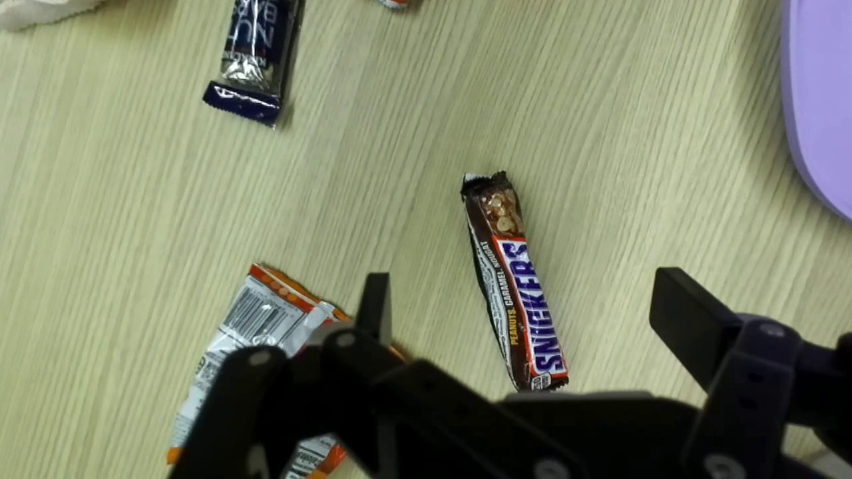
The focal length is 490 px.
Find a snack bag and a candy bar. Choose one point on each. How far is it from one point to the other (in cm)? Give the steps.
Snack bag: pixel (267, 320), depth ~ 27.6 cm
Candy bar: pixel (522, 293), depth ~ 26.3 cm
Offset across the image ~ 14.3 cm
Depth offset = 27.6 - 26.3 = 1.3 cm
Distance = sqrt(offset across the image**2 + depth offset**2) = sqrt(14.3**2 + 1.3**2) = 14.4 cm
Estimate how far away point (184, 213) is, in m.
0.310
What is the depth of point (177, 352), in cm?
31.1
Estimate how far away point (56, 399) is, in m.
0.320
